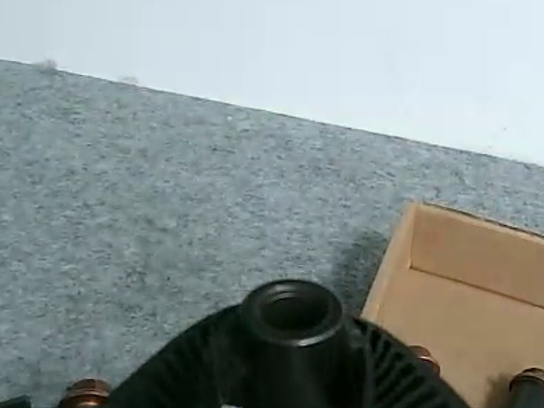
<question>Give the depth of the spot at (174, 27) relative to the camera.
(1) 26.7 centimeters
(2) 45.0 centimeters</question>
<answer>(2)</answer>
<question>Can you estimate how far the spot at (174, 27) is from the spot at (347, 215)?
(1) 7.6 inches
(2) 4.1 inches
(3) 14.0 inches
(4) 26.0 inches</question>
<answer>(1)</answer>
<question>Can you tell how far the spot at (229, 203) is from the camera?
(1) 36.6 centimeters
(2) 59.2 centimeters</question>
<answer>(1)</answer>
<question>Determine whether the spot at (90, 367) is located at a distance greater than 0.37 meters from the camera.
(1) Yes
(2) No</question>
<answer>(2)</answer>
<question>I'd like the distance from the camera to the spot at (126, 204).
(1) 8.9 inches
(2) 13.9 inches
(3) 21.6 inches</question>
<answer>(2)</answer>
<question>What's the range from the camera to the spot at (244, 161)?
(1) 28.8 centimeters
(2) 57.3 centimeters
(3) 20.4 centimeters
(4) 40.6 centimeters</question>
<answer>(4)</answer>
